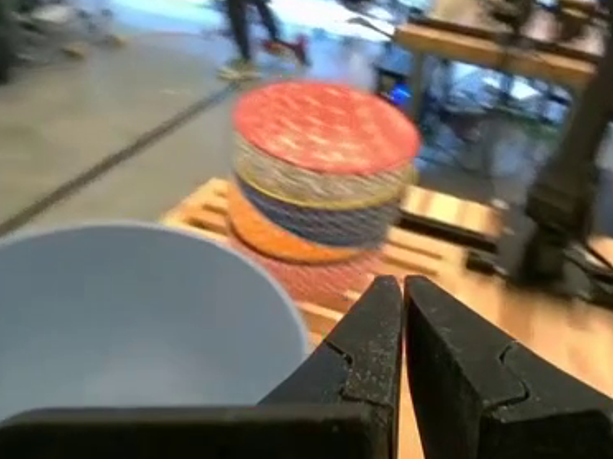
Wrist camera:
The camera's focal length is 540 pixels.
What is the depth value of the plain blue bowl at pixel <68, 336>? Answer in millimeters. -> About 247 mm from the camera.
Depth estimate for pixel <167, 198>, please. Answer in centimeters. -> Depth: 234.6 cm.
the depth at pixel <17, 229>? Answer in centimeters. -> It's roughly 205.3 cm from the lens.
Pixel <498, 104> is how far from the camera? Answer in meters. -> Close to 3.258 m.
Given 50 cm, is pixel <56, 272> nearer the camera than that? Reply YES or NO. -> YES.
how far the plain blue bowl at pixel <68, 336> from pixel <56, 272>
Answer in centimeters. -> Roughly 2.9 cm.
